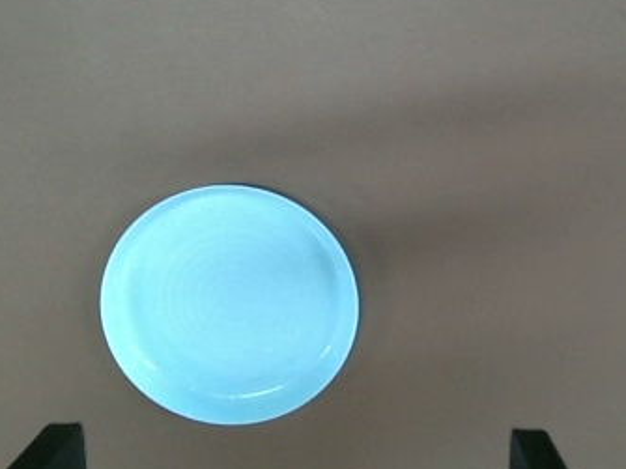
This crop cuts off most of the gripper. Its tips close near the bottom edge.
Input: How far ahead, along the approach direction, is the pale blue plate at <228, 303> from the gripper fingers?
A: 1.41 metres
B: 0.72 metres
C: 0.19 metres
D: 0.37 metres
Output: D: 0.37 metres
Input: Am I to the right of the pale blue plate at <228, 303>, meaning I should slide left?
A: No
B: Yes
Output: B: Yes
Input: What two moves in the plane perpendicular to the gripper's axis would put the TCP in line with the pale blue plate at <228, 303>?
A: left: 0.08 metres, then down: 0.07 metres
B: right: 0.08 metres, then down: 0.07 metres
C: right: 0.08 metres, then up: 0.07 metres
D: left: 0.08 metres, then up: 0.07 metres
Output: A: left: 0.08 metres, then down: 0.07 metres
